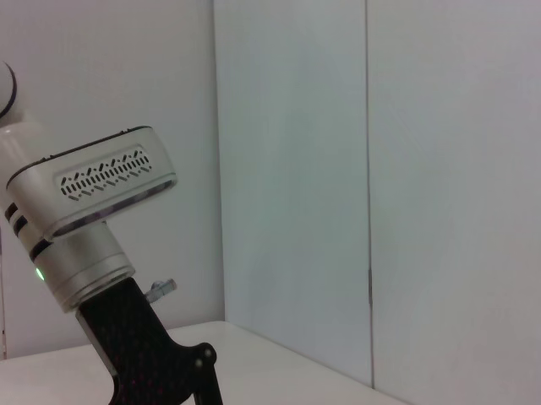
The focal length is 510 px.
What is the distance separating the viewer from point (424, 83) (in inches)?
20.95

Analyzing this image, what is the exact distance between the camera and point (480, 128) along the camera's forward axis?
1.586ft

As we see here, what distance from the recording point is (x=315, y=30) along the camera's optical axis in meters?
0.679

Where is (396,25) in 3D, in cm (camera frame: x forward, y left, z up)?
(55.8, -13.0, 19.4)

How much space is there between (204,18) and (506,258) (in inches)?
27.69

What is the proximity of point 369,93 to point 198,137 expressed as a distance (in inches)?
16.85

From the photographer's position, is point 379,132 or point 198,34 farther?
point 198,34

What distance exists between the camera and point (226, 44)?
88.7cm

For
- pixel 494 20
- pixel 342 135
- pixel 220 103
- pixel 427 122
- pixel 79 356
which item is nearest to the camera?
pixel 494 20

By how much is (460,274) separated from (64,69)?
67.0 centimetres

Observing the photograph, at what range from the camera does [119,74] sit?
87.0cm

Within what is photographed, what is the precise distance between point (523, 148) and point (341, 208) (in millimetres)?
252

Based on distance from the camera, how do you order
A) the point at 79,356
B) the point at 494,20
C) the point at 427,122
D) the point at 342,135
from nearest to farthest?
the point at 494,20
the point at 427,122
the point at 342,135
the point at 79,356

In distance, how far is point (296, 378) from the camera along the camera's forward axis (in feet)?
2.227

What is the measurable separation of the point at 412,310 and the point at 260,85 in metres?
0.422

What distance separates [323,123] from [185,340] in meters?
0.431

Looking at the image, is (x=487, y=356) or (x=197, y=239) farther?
(x=197, y=239)

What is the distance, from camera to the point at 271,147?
0.787m

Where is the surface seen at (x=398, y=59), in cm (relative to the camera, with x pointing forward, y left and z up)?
(56.0, -13.3, 15.8)

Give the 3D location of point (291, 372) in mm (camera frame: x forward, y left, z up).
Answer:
(699, -20, -228)

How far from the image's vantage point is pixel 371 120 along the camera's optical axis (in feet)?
1.972

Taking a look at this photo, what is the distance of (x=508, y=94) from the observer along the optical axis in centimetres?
45.8

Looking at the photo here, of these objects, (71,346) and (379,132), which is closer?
(379,132)
